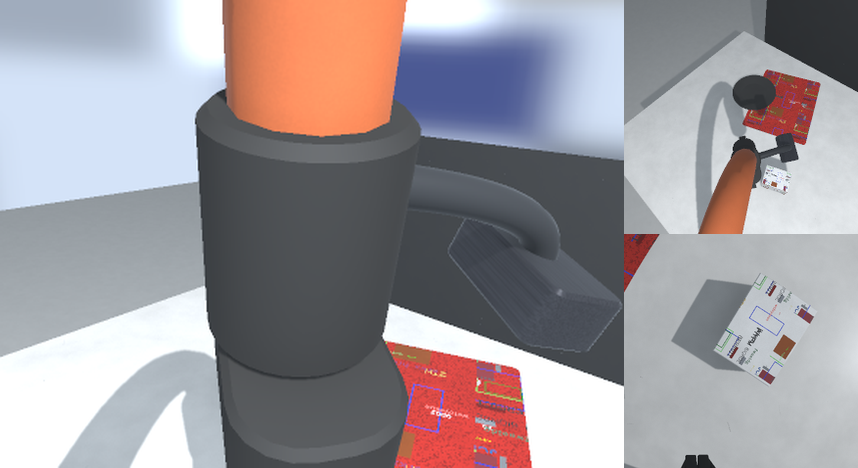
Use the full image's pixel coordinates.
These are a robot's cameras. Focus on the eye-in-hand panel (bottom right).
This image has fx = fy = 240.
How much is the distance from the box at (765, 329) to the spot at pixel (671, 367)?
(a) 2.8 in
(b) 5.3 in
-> (b)
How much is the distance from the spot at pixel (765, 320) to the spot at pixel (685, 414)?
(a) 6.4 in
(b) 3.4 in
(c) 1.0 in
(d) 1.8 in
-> (a)
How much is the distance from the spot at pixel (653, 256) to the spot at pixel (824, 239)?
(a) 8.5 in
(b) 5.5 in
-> (a)
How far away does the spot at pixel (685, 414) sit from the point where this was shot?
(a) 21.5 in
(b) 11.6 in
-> (b)
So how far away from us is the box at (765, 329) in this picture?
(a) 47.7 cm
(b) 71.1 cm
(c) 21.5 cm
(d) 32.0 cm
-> (c)
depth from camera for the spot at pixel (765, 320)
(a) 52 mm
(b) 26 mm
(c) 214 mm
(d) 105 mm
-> (c)
